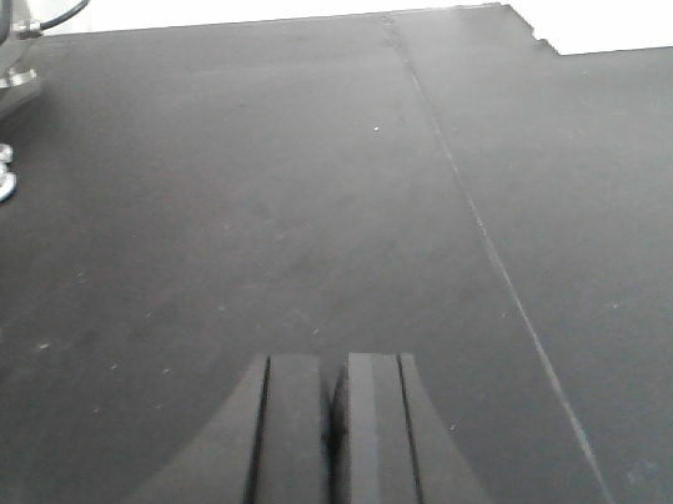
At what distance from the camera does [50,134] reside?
0.54 meters

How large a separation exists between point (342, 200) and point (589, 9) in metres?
0.35

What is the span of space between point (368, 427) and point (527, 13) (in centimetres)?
75.3

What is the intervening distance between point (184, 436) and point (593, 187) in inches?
12.12

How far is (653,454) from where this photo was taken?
255mm

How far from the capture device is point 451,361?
0.30m

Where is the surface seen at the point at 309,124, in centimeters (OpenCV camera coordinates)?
(-2.4, -11.1, 52.9)

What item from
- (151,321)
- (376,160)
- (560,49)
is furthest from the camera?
(560,49)

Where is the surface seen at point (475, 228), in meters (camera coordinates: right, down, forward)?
(0.087, -0.015, 0.388)

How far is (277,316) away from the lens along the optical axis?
0.33m

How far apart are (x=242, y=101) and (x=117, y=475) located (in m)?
0.39

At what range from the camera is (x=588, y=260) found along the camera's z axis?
35.7 cm

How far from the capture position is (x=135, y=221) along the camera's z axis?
41.6 centimetres

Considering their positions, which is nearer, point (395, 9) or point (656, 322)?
point (656, 322)

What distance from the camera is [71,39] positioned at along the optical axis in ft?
2.41

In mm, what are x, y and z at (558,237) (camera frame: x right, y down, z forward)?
(135, -9, 375)

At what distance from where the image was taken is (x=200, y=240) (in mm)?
396

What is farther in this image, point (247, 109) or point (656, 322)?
point (247, 109)

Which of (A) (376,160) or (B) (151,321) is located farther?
(A) (376,160)

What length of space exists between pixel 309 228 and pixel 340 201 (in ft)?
0.12

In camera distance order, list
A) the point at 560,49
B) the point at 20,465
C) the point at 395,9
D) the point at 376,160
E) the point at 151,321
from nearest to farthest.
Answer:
the point at 20,465 → the point at 151,321 → the point at 376,160 → the point at 560,49 → the point at 395,9

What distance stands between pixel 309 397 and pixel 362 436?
0.01 m

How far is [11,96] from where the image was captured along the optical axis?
0.61m
